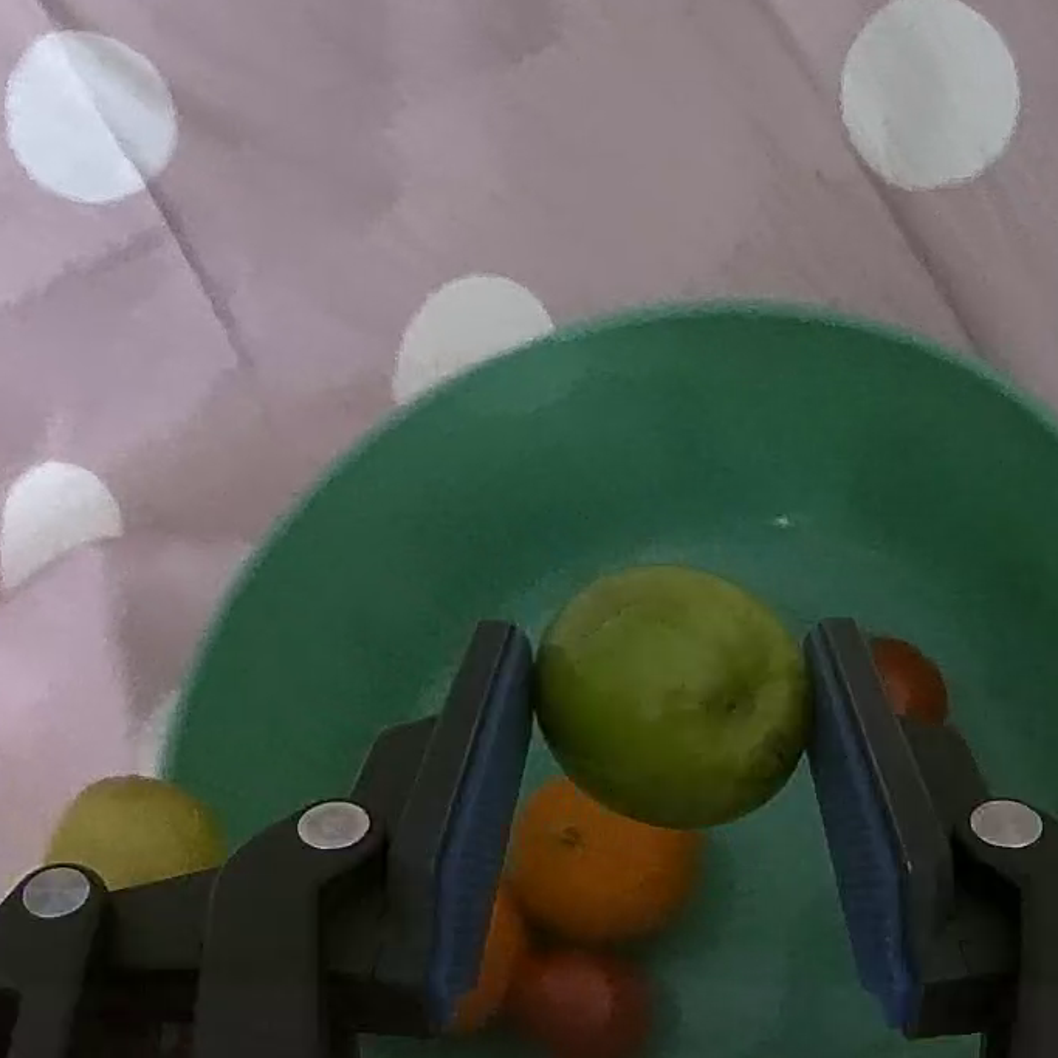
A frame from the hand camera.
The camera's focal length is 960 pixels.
Operator: When rendering a z-buffer whose values increase with distance from the camera, which has the smaller value, the red fruit seen at (575, 1004) or the green apple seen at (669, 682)?
1) the green apple
2) the red fruit
Robot: 1
Operator: If the camera's far clipping plane were pulled steadily inward, which of the red fruit seen at (575, 1004) or the green apple would get clipped first?
1) the green apple
2) the red fruit
Robot: 2
